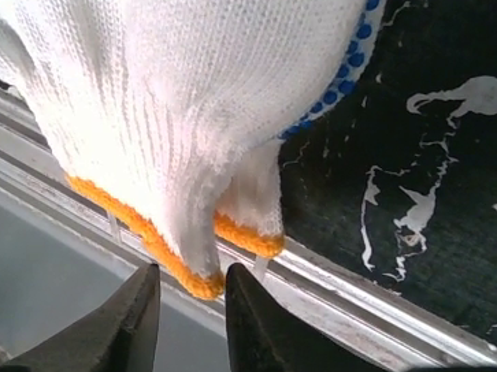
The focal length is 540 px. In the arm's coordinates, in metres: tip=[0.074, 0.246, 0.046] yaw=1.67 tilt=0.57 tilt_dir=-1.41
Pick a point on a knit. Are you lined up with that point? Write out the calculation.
Knit: pixel (166, 12)
Where the gripper would land: (199, 266)
Gap right in the picture ≈ -0.014 m
Gap up in the picture ≈ 0.070 m
Picture right, in the arm's axes = (cos(yaw), sin(yaw)) = (cos(1.67), sin(1.67)) = (-0.099, 0.995)
Picture up, in the arm's axes = (-sin(yaw), cos(yaw)) = (-0.995, -0.099)
Move = gap right × picture right + gap up × picture up = -0.014 × (-0.099, 0.995) + 0.070 × (-0.995, -0.099) = (-0.068, -0.021) m
Goal = tip + move = (0.074, 0.246) + (-0.068, -0.021) = (0.006, 0.225) m
Distance to move = √((-0.068)² + (-0.021)²) = 0.071 m
Lined up (within 0.02 m)? 0.071 ≥ 0.02, so no
